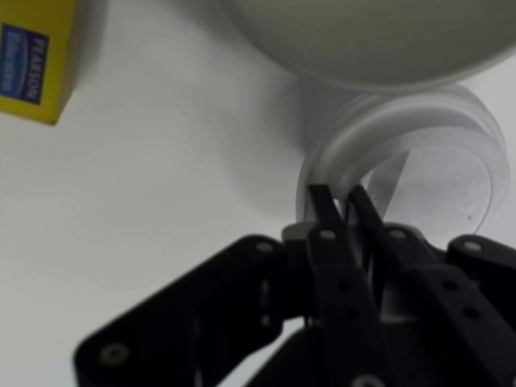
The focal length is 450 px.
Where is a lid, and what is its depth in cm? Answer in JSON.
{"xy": [414, 146], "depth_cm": 16.0}
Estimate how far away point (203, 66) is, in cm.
20.7
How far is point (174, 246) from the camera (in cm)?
25.9
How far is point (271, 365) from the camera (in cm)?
8.5
